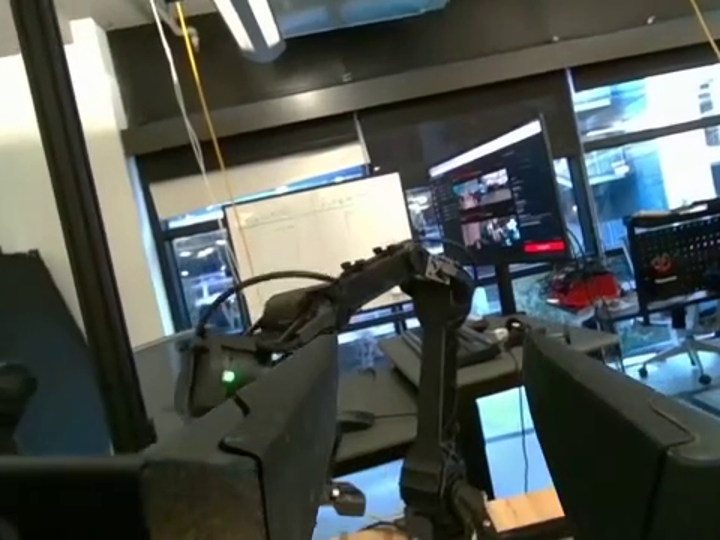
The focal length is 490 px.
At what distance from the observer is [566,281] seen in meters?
2.651

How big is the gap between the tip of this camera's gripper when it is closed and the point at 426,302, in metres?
0.566

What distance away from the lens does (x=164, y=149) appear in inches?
141.05

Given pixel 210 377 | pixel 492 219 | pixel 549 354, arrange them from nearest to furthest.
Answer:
1. pixel 549 354
2. pixel 210 377
3. pixel 492 219

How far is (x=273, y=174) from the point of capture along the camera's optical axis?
357.5 centimetres

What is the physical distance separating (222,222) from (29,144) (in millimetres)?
1427

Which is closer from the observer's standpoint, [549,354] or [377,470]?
[549,354]

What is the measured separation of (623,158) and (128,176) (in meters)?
3.586

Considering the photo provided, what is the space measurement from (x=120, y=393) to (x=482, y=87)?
3.461 meters

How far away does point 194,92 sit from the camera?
11.558 feet

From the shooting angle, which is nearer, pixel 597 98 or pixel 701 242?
pixel 701 242

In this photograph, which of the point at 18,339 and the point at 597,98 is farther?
the point at 597,98

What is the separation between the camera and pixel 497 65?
3.436 metres

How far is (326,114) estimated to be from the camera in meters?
3.486

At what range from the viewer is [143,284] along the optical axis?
344.7cm

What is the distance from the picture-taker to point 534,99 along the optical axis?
11.435 feet

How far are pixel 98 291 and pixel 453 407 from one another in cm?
46.6

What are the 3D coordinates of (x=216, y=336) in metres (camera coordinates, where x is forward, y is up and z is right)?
(0.433, -0.059, -0.125)

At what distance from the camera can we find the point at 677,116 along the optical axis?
3.473m

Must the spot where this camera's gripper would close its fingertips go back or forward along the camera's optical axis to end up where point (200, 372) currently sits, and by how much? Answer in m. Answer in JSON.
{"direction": "forward", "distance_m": 0.311}

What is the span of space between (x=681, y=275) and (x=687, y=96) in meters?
2.209

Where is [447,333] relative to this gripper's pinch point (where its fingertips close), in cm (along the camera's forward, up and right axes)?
(54.4, -6.8, 10.3)

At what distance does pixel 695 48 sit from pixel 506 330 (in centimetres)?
356.2

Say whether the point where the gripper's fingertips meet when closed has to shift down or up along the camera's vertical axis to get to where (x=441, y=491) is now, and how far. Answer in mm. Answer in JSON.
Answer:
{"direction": "down", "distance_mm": 260}

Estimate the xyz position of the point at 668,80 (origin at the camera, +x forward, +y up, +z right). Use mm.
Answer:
(3462, 1417, 2302)

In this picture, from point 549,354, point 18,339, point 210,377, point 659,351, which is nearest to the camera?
point 549,354

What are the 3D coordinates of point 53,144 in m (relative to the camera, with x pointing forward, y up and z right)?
(0.576, 0.144, -0.353)
